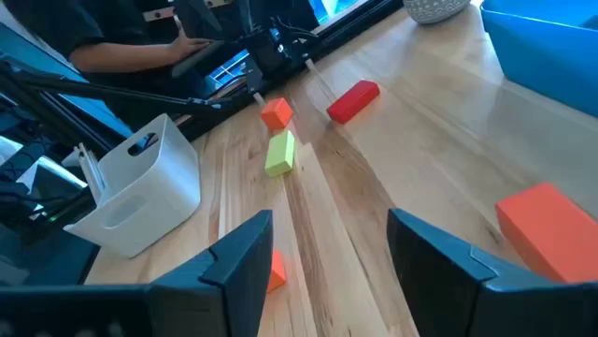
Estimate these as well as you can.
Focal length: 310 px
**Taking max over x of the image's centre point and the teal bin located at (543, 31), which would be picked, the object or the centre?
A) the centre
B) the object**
B

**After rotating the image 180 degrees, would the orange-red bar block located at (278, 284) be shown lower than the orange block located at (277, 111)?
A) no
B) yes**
A

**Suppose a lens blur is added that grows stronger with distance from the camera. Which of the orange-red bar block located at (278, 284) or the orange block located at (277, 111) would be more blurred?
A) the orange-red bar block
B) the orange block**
B

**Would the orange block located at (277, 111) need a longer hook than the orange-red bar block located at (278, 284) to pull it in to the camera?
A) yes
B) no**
A

